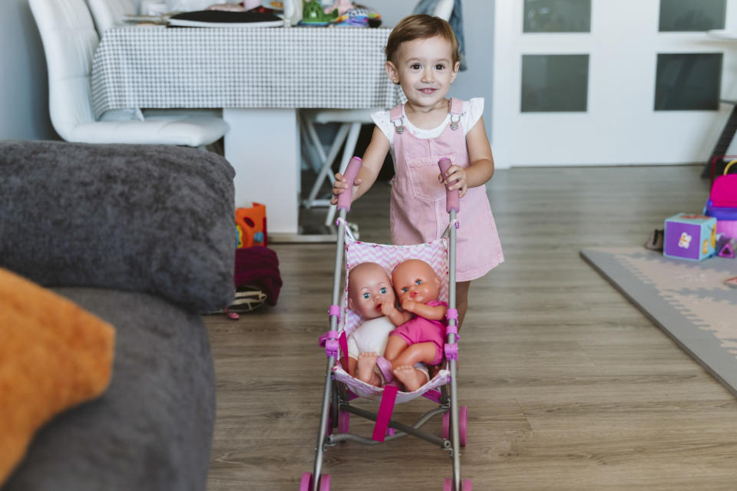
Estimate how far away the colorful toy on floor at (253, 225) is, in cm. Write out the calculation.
Opposite edges: (252, 203), (252, 246)
True size ≈ 16.2 cm
Apparent size = 246 − 203 = 43 px
Focal length ≈ 760 px
Distance from the camera = focal length × true size / apparent size = 760 × 16.2 / 43 = 286.3 cm
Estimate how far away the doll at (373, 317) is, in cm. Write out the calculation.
Opposite edges: (371, 262), (369, 384)
True size ≈ 23.3 cm
Apparent size = √((371 − 369)² + (384 − 262)²) = 122 px
Distance from the camera = focal length × true size / apparent size = 760 × 23.3 / 122 = 145.1 cm
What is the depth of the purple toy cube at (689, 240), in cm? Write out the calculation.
Opposite edges: (663, 237), (715, 237)
True size ≈ 19.3 cm
Apparent size = 715 − 663 = 52 px
Distance from the camera = focal length × true size / apparent size = 760 × 19.3 / 52 = 282.1 cm
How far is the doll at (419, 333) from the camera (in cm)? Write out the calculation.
Opposite edges: (423, 260), (410, 391)
True size ≈ 24.4 cm
Apparent size = √((423 − 410)² + (391 − 260)²) = 132 px
Distance from the camera = focal length × true size / apparent size = 760 × 24.4 / 132 = 140.5 cm
